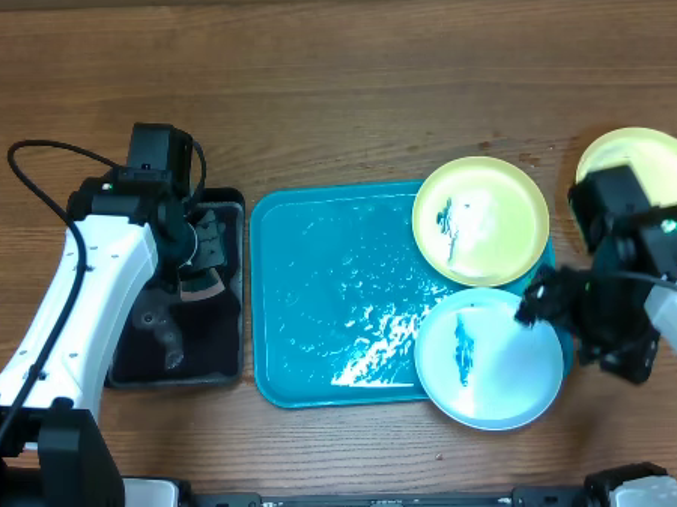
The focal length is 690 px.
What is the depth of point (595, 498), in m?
0.70
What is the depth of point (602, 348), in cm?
65.3
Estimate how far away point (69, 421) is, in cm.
41.6
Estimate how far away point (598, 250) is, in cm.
54.8
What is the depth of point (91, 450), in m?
0.42
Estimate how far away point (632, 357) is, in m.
0.65
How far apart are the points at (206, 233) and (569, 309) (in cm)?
38.5
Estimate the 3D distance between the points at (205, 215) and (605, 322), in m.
0.42
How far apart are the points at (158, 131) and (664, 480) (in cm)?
58.6
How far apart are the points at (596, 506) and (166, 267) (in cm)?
49.9
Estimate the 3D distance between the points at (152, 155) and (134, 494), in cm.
30.0
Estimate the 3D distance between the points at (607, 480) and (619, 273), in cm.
27.8
